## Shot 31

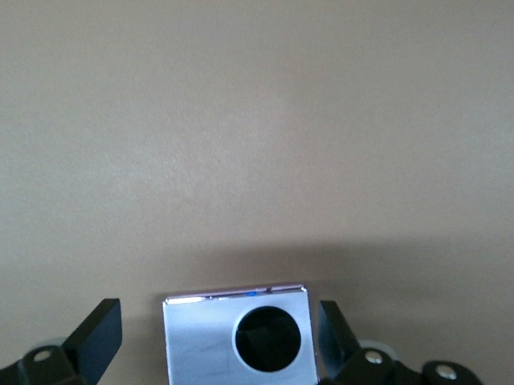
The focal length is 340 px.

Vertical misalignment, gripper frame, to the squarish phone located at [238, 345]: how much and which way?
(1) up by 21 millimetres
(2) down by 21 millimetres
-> 2
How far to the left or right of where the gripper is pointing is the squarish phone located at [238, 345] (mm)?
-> right by 7 millimetres
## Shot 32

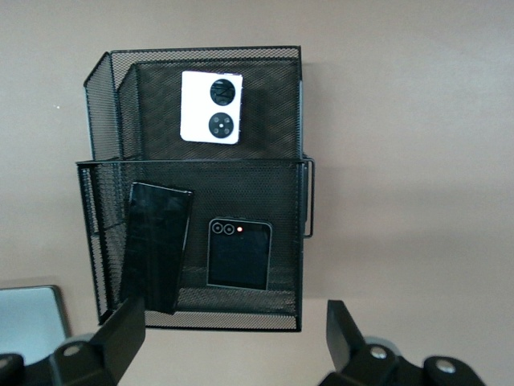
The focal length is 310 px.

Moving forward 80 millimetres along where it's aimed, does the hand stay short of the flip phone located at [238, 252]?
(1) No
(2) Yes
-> 2
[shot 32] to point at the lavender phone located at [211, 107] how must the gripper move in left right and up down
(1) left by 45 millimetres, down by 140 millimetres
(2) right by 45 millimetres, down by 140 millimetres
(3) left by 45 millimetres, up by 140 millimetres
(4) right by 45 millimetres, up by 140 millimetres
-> 3
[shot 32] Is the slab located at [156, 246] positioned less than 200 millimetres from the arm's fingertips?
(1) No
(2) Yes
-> 1
